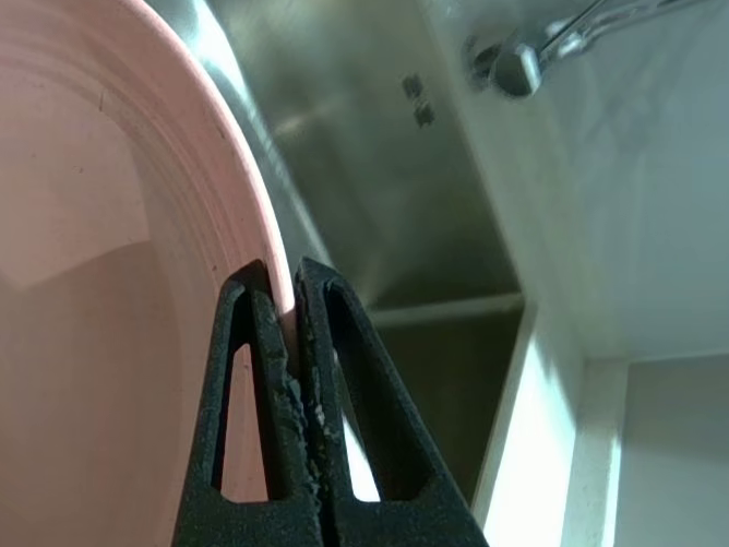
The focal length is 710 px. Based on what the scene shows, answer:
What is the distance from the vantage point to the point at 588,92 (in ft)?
2.460

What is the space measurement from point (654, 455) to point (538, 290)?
210 millimetres

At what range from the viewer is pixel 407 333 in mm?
865

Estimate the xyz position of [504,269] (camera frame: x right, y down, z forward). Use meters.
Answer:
(0.147, -0.004, 0.812)

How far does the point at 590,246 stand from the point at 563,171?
97 mm

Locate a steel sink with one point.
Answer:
(348,132)

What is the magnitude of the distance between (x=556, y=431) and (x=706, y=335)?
21.5cm

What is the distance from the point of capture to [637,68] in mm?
721

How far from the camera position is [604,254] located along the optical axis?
0.850 meters

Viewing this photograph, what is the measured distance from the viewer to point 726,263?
2.643 feet

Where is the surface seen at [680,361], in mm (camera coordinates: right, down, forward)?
(360, 105, 893)

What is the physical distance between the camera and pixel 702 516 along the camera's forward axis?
71.8 centimetres

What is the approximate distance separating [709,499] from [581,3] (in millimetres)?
483

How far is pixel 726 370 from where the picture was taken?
85.2 cm

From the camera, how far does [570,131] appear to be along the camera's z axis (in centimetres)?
77.9
